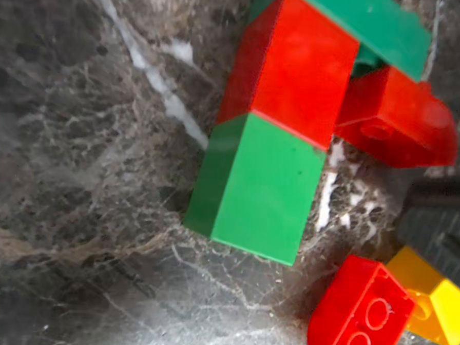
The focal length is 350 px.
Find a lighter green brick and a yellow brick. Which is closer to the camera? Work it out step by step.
Lighter green brick: at (262, 169), depth ≈ 10.9 cm
Yellow brick: at (447, 314), depth ≈ 15.2 cm
Depths: 10.9 < 15.2
Closer: lighter green brick
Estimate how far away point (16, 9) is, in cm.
10.5
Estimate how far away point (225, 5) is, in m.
0.131
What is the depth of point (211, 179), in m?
0.118
